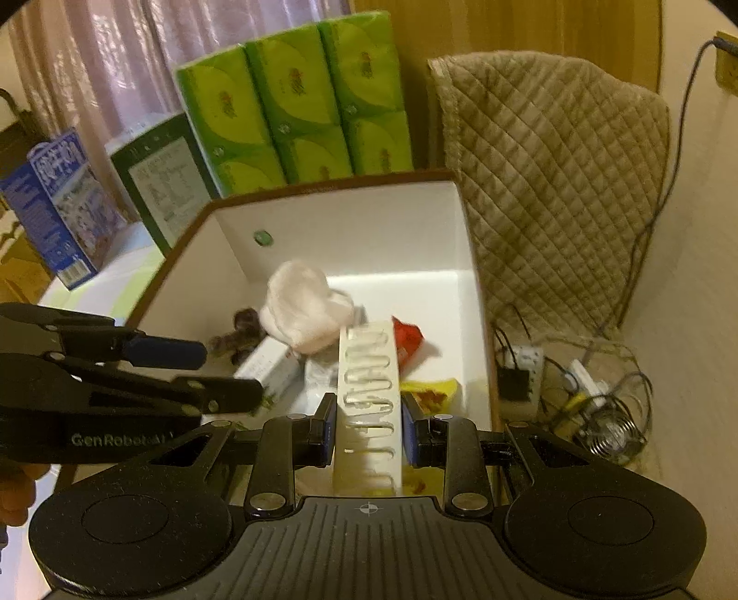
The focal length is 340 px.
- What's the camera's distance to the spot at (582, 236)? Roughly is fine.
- It's about 502 mm away.
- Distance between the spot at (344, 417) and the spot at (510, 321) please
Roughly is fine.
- About 600 mm apart.
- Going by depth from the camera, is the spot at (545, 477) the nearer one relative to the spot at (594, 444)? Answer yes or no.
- Yes.
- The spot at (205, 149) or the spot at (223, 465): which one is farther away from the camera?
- I think the spot at (205, 149).
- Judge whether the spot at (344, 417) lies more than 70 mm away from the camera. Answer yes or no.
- Yes.
